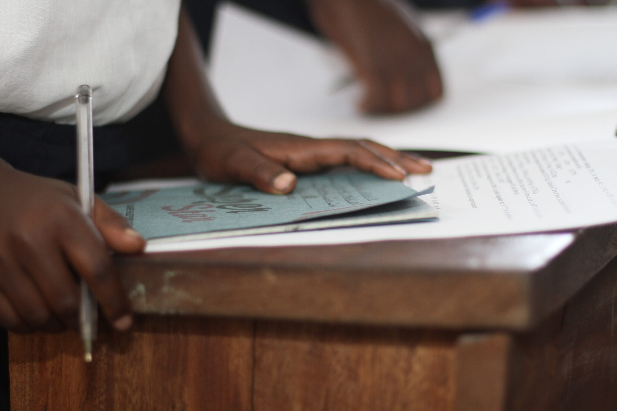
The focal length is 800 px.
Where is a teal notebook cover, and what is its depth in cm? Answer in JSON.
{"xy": [254, 205], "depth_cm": 43.3}
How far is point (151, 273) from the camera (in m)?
0.372
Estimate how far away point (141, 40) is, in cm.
47.7
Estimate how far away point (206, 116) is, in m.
0.536
